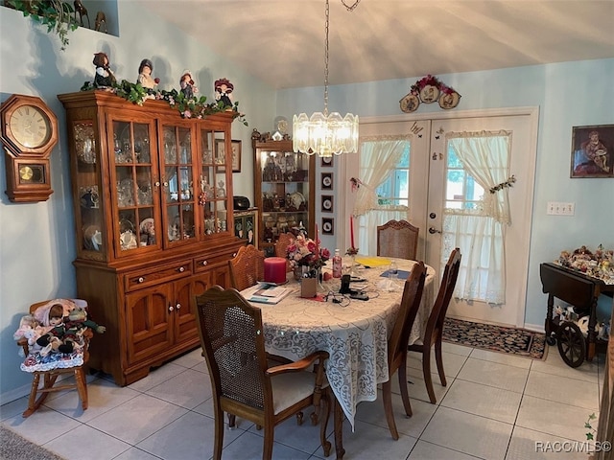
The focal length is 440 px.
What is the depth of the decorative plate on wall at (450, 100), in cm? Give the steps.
Opposite edges: (438, 101), (459, 101)
Physical span ~ 20.4 cm
Span in the image = 459 - 438 = 21 px
Distance = focal length * physical span / span in the image = 440 * 20.4 / 21 = 427.4 cm
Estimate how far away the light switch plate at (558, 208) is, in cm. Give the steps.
Opposite edges: (546, 208), (574, 209)
Physical span ~ 23.9 cm
Span in the image = sqrt((574 - 546)**2 + (209 - 208)**2) = 28 px
Distance = focal length * physical span / span in the image = 440 * 23.9 / 28 = 375.6 cm
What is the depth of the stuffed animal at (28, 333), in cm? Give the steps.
Opposite edges: (33, 316), (20, 345)
Physical span ~ 19.5 cm
Span in the image = sqrt((33 - 20)**2 + (345 - 316)**2) = 32 px
Distance = focal length * physical span / span in the image = 440 * 19.5 / 32 = 268.1 cm
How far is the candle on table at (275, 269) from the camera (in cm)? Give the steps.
Opposite edges: (275, 256), (275, 283)
Physical span ~ 17.2 cm
Span in the image = 283 - 256 = 27 px
Distance = focal length * physical span / span in the image = 440 * 17.2 / 27 = 280.3 cm
